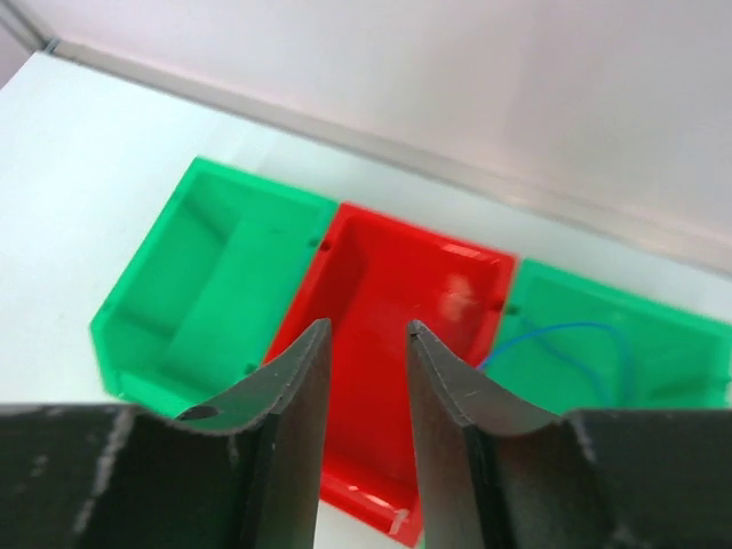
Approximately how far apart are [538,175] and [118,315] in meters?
0.336

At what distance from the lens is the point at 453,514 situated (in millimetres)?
69

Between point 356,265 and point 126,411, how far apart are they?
30.1cm

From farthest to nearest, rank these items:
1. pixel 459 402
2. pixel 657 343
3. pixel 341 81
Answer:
pixel 341 81
pixel 657 343
pixel 459 402

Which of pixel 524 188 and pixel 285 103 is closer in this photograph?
pixel 524 188

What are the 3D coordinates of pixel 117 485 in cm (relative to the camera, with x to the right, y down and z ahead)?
(-1.8, 1.5, 3.1)

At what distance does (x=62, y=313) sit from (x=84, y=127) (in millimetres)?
208

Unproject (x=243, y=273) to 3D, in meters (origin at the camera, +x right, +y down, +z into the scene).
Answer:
(-0.107, -0.003, 0.374)

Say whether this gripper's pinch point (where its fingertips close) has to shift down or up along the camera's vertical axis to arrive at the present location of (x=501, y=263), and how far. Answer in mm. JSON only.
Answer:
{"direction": "up", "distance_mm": 25}

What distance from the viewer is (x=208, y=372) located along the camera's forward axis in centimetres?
34.7

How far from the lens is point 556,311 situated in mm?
292

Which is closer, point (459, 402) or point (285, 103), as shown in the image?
point (459, 402)

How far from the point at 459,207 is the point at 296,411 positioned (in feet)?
1.064

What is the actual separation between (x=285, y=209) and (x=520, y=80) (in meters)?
0.184

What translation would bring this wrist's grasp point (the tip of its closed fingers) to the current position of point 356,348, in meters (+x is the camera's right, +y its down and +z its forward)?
(-0.010, 0.036, 0.189)

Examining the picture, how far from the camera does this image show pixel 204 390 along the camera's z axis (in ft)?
1.114

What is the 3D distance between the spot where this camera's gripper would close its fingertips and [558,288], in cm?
16.4

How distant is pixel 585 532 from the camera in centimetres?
3.1

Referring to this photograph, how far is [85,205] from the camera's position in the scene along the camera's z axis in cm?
42.5

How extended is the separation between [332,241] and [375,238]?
0.034m

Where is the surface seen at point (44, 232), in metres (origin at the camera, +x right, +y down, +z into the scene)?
(-0.310, -0.043, 0.419)

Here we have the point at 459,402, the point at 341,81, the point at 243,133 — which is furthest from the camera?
the point at 243,133

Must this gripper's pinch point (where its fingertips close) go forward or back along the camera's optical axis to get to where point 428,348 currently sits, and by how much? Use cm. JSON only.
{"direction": "back", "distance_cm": 3.7}

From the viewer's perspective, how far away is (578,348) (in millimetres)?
318

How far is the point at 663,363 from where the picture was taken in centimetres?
28.0

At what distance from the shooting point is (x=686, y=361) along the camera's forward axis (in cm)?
25.8

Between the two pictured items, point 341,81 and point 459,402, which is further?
point 341,81
